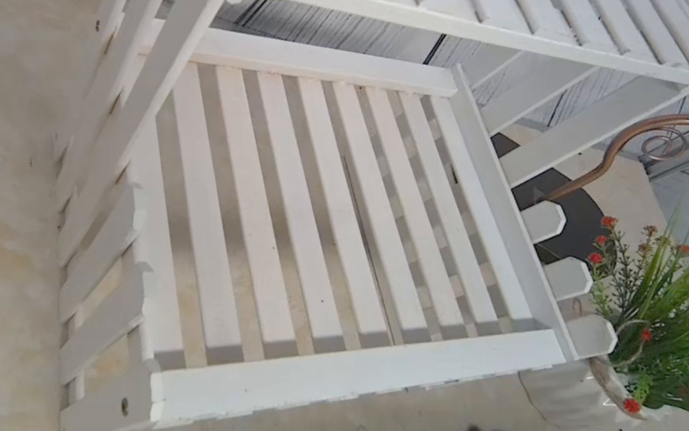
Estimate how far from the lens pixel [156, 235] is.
About 25.5 centimetres from the camera.

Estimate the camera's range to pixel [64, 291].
About 33.2 centimetres.

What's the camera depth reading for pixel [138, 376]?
21.8 centimetres, roughly.

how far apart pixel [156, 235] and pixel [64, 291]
About 12.6 centimetres.

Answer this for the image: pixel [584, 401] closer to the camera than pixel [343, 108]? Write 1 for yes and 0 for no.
0

